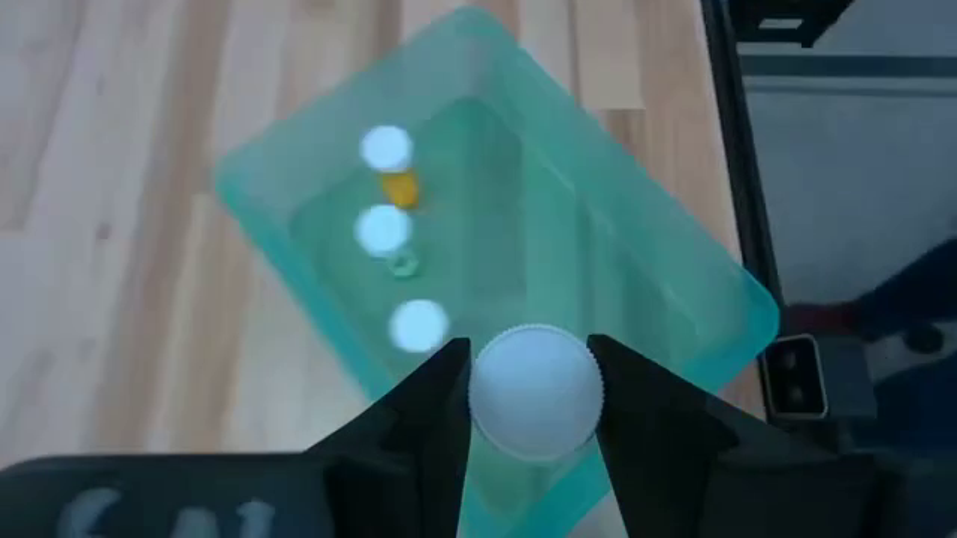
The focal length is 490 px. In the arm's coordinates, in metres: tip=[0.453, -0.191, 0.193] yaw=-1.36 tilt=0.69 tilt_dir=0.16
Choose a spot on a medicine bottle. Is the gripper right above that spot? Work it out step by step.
Medicine bottle: at (537, 392)
Going straight down, the gripper lands at: (527, 358)
Error right in the image ≈ 0.000 m
Error up in the image ≈ -0.008 m
Image right, in the arm's axes = (cos(yaw), sin(yaw)) = (cos(-1.36), sin(-1.36)) = (0.209, -0.978)
Image up, in the arm's axes = (-sin(yaw), cos(yaw)) = (0.978, 0.209)
Move = error right × image right + error up × image up = 0.000 × (0.209, -0.978) + (-0.008) × (0.978, 0.209) = (-0.008, -0.002) m
Goal = tip + move = (0.453, -0.191) + (-0.008, -0.002) = (0.445, -0.193) m
Distance to move = √((-0.008)² + (-0.002)²) = 0.008 m
Lined up (within 0.02 m)? 0.008 < 0.02, so yes
